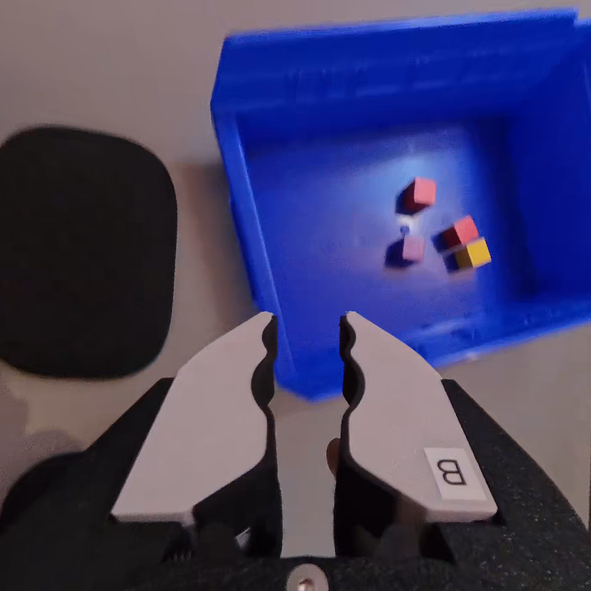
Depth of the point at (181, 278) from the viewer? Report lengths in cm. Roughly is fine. approximately 31 centimetres
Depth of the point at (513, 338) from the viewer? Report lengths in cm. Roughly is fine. approximately 23 centimetres
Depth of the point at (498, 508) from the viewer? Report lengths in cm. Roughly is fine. approximately 6 centimetres
